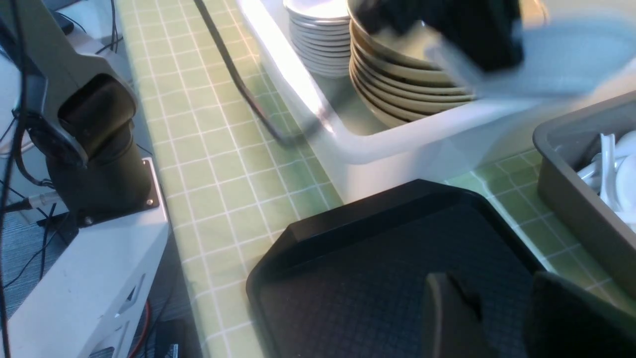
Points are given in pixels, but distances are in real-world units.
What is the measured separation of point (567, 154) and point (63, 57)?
0.556 meters

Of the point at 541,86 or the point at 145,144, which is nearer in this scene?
the point at 541,86

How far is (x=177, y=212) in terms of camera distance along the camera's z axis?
0.543 m

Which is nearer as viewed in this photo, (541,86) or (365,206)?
(541,86)

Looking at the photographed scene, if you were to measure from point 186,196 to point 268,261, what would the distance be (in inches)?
5.92

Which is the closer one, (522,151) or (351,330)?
(351,330)

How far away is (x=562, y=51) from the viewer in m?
0.232

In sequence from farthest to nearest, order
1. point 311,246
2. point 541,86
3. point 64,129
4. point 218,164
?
1. point 218,164
2. point 311,246
3. point 64,129
4. point 541,86

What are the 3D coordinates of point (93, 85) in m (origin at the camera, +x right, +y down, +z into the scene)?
(-0.230, -0.100, 0.445)

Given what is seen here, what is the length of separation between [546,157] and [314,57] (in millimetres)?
336

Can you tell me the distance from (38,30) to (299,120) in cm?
30.9

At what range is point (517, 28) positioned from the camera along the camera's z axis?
23.8cm

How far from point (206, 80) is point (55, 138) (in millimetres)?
309

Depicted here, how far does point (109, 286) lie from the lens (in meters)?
0.521

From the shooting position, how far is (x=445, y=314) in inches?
3.49

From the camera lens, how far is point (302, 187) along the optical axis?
56.9 cm

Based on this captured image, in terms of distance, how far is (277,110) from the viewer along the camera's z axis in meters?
0.658

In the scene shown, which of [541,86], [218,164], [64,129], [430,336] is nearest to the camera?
[430,336]

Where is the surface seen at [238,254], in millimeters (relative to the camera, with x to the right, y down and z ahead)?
(-100, 75, 507)

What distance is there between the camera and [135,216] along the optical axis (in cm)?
53.8

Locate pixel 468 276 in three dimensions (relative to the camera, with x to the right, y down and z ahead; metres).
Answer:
(0.155, 0.097, 0.494)

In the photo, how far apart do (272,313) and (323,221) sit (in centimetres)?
11.2

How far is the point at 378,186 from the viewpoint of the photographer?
0.517 metres
